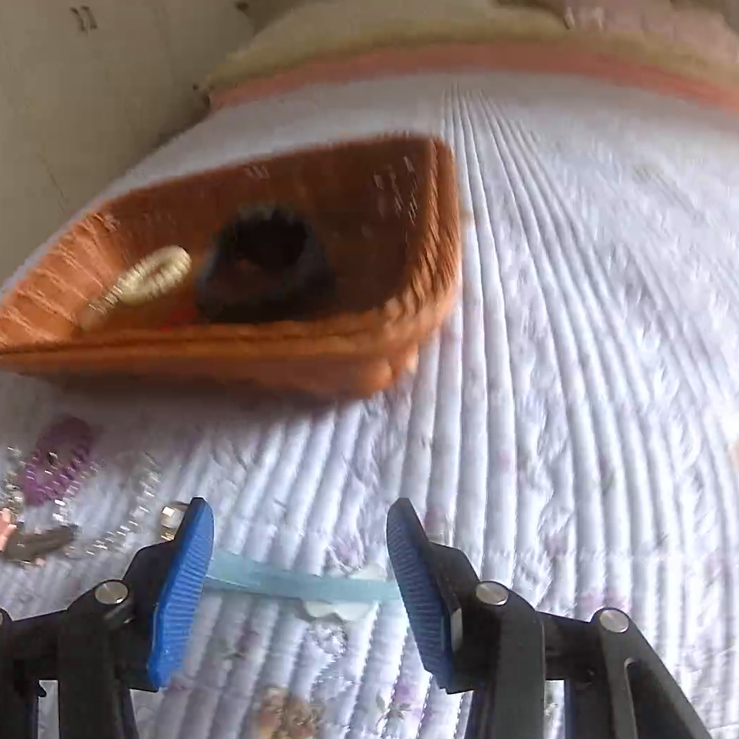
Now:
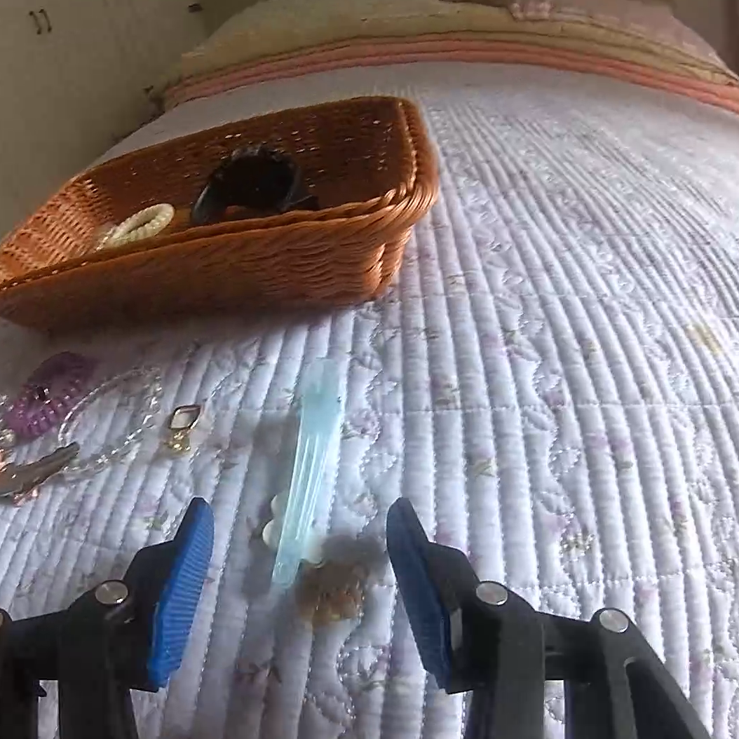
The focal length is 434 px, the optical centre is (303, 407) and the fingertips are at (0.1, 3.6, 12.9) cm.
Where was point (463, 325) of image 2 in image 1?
[475, 441]
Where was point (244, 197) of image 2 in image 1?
[256, 258]
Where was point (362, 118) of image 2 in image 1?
[391, 165]
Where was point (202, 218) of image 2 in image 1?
[213, 282]
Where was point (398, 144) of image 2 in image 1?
[422, 211]
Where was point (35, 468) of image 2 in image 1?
[40, 541]
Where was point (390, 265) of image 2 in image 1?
[400, 363]
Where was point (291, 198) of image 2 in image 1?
[305, 263]
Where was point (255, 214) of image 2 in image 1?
[265, 290]
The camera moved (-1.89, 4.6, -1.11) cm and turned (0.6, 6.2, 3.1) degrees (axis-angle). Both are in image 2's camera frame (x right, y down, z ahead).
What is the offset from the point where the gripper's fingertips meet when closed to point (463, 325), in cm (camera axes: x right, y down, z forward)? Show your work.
Match in image 1: (475, 441)
Lens distortion: small
Corrected for the turn = (475, 441) rotated by (-0.6, -6.2, -3.1) degrees = (424, 436)
Shift in y = 436 - 325 = 111 px
Pixels from centre = 436 - 407 = 29 px
Depth = (focal length * move down - pixels from centre * move ahead) / shift = (434 * 4.6 - 29 * (-1.11)) / 111 = (1996.4 - (-32.19)) / 111 = 2028.59 / 111 = 18.3 cm
Right of the camera: about 7.2 cm
Down from the camera: about -3.7 cm
Offset = (right, down, depth) - fingertips = (7.2, -3.7, 18.3) - (0.1, 3.6, 12.9) = (7.1, -7.3, 5.4) cm
Would the fingertips close on that exact spot? no
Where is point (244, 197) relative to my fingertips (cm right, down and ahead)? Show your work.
Match in image 1: (256, 258)
Lens distortion: too large to triangulate
Depth by eye: about 22.6 cm
Right of the camera: about -3.4 cm
Down from the camera: about -12.0 cm
Offset = (right, down, depth) - fingertips = (-3.4, -12.0, 22.6) - (0.1, 3.6, 12.9) = (-3.5, -15.6, 9.7) cm
Would the fingertips close on that exact spot? no
